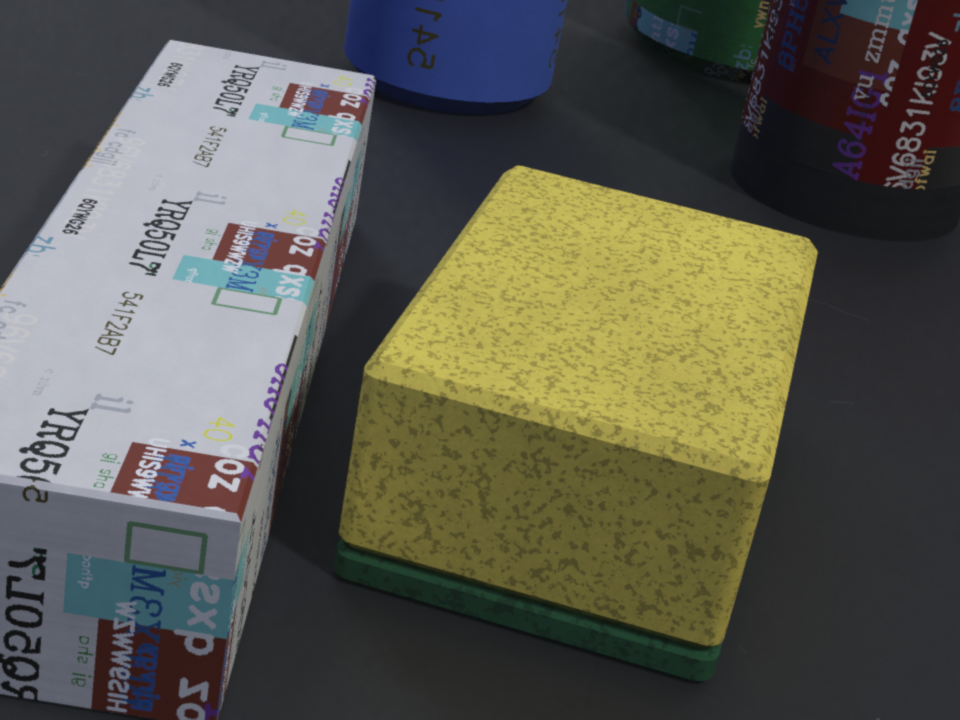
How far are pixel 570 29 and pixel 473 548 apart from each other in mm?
335

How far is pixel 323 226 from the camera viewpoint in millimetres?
319

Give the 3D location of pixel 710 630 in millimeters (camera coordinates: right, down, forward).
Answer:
(36, 42, 272)

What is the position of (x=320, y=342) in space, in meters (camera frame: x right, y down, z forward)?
(-0.032, -0.003, 0.351)

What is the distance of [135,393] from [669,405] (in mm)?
81

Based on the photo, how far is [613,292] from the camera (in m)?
0.305

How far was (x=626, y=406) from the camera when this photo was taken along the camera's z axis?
26.9 centimetres

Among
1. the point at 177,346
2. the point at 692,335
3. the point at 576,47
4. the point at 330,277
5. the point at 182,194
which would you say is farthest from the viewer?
the point at 576,47

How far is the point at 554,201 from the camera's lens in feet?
1.108

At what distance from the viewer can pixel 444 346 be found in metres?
0.277

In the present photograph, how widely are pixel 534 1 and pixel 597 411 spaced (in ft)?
0.772

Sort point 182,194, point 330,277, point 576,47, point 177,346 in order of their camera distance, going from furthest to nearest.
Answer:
point 576,47 → point 330,277 → point 182,194 → point 177,346

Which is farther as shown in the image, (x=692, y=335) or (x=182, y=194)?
(x=182, y=194)

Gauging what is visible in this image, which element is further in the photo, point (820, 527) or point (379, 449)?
point (820, 527)

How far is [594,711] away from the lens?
268 mm

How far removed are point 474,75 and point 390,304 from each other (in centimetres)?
12.2

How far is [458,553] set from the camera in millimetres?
278

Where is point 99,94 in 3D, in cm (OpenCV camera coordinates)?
(-9.9, -6.9, 45.8)

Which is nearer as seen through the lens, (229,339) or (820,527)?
(229,339)

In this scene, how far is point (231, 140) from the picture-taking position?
0.347 metres

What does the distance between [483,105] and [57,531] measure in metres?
0.275

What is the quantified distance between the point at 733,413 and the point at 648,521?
0.88 inches

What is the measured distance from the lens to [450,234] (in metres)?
0.417
